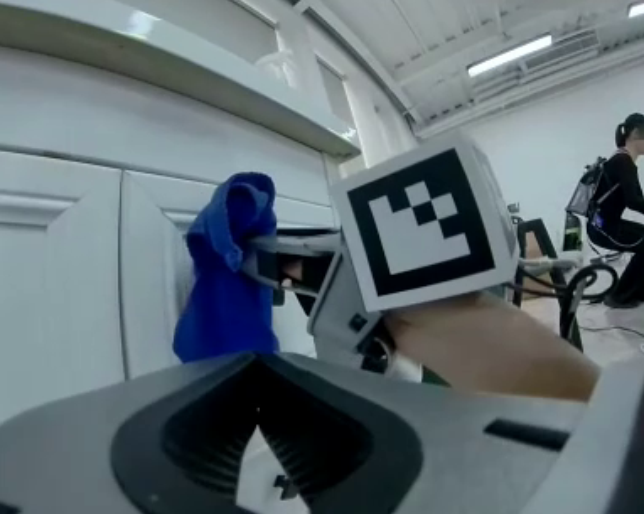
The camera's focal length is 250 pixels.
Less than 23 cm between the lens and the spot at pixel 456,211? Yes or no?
Yes
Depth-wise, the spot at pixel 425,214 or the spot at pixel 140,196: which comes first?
The spot at pixel 425,214
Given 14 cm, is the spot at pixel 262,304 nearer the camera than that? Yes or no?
No
